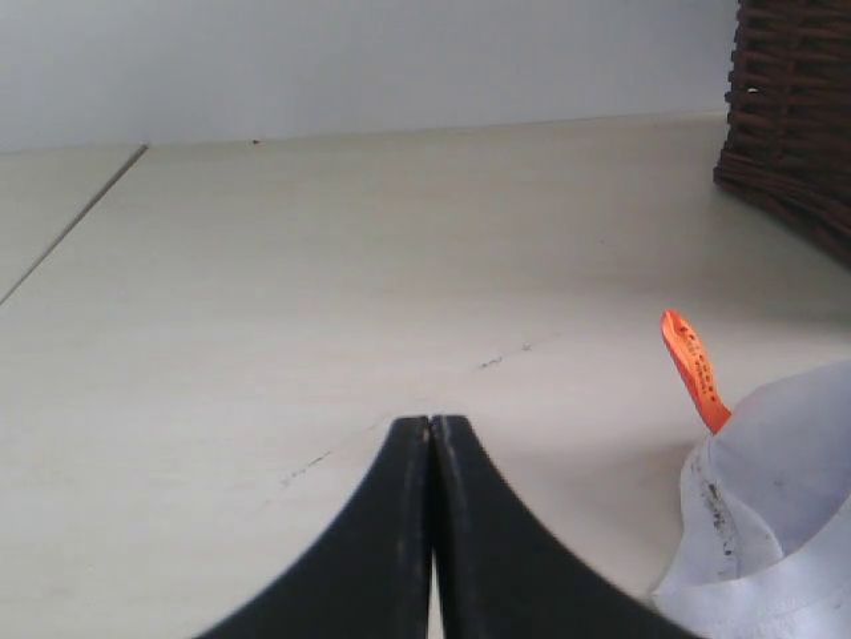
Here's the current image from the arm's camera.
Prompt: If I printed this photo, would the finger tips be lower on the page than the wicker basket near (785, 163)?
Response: yes

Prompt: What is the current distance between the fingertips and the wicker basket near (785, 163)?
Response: 420 millimeters

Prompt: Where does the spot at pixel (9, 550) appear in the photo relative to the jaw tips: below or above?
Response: below

